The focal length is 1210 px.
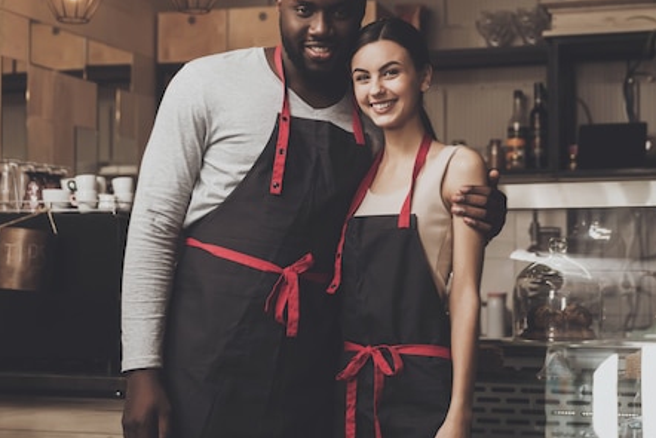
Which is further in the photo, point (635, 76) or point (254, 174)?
point (635, 76)

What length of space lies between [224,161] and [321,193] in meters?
0.19

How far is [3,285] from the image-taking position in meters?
3.37

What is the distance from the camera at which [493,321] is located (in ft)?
15.8

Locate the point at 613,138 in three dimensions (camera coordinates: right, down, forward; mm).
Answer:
(1147, -322, 4824)

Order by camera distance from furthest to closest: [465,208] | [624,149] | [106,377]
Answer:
1. [624,149]
2. [106,377]
3. [465,208]

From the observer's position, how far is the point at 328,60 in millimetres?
2284

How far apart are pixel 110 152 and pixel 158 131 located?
291 cm

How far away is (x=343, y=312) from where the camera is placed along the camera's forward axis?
7.55ft

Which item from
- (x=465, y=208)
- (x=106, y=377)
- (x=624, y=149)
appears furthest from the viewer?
(x=624, y=149)

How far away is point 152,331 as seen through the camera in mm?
2275

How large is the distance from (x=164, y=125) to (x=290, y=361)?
50cm

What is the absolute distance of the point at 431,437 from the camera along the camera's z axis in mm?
2191

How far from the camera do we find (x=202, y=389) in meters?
2.30

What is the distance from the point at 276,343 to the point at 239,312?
0.30 ft

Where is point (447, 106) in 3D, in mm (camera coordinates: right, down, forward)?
(546, -516, 5526)

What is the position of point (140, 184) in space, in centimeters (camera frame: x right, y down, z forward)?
(-35, -6, 231)

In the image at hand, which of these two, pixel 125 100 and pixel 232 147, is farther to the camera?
pixel 125 100

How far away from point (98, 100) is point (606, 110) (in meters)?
2.19

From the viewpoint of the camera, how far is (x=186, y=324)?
232cm

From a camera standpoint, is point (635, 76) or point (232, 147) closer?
point (232, 147)

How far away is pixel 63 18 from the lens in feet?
14.8

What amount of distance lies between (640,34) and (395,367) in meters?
2.99
